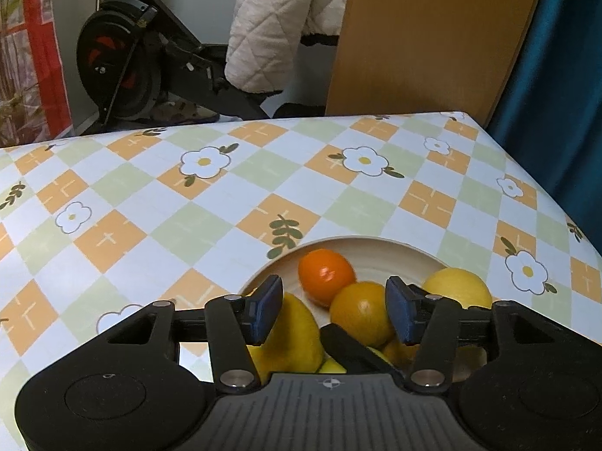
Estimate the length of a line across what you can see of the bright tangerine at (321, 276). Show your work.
Actual size ≈ 3.5 cm
Endpoints: (305, 292), (343, 256)
Apparent size = √((343 - 305)² + (292 - 256)²) = 52 px
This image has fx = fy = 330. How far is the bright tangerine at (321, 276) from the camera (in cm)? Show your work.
Distance from the camera = focal length · actual size / apparent size = 330 · 3.5 / 52 = 22.2 cm
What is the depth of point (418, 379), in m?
0.060
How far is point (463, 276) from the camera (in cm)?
20.3
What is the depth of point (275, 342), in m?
0.149
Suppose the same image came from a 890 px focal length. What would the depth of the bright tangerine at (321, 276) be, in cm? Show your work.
Distance from the camera = focal length · actual size / apparent size = 890 · 3.5 / 52 = 59.9 cm
